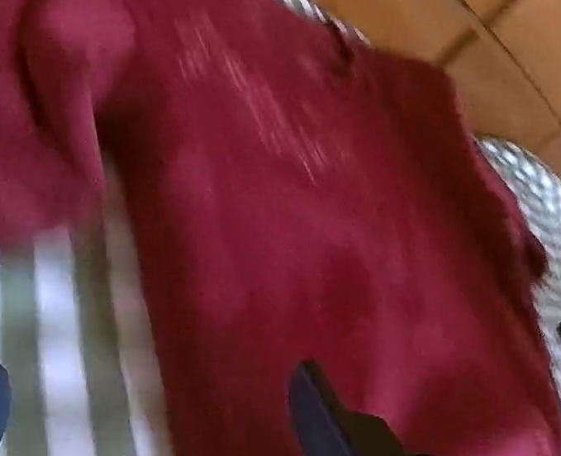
What's the z-distance of pixel x=139, y=167 from the camera? Give it in inches. Just the number.
7.9
How far is pixel x=129, y=57 from where the picture was taken? Give it in inches. Just the number.
8.8
I'm checking: pixel x=102, y=426 further than 3.5 inches from the camera?
yes
What depth does the camera see pixel x=68, y=396 at? Give it in inches. Just the number.
5.3
